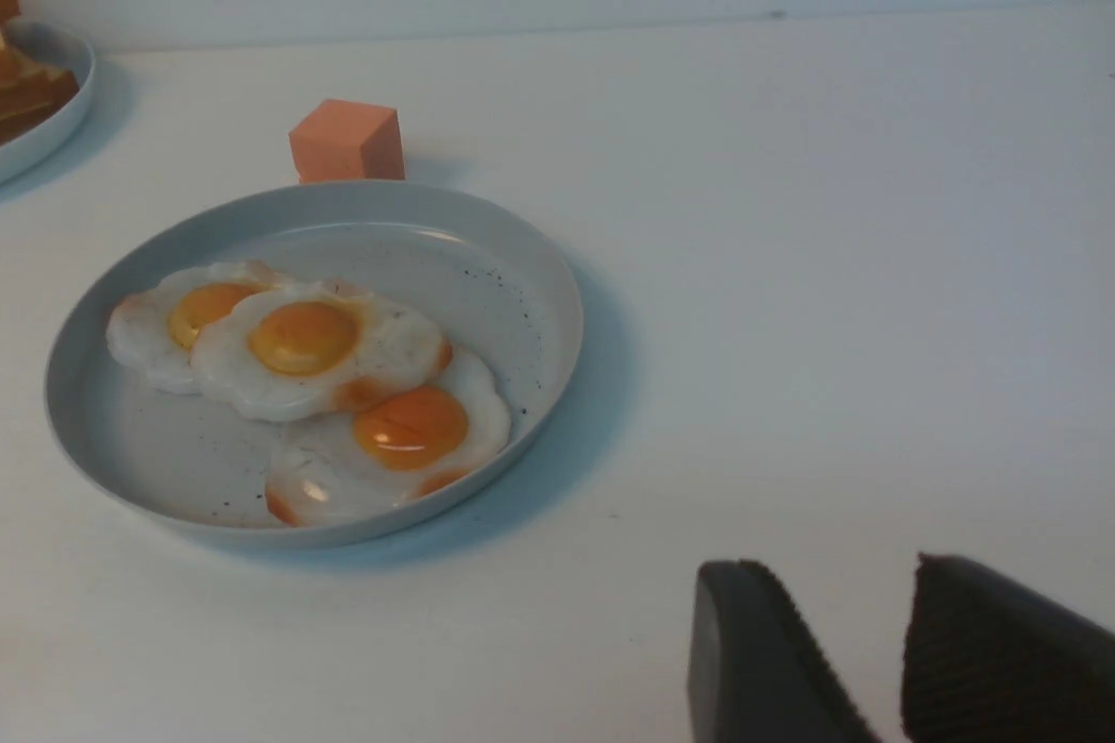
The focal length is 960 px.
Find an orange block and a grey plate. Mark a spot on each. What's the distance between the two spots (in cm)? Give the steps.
Orange block: pixel (347, 136), depth ≈ 40.0 cm
Grey plate: pixel (422, 242), depth ≈ 39.3 cm
Gap in the image plane ≈ 5.5 cm
Depth gap = 40.0 - 39.3 = 0.7 cm
Straight-line distance = sqrt(gap in the image plane^2 + depth gap^2) = sqrt(5.5^2 + 0.7^2) = 5.5 cm
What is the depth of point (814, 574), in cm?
26.8
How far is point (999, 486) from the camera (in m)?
0.28
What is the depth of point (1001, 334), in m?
0.33
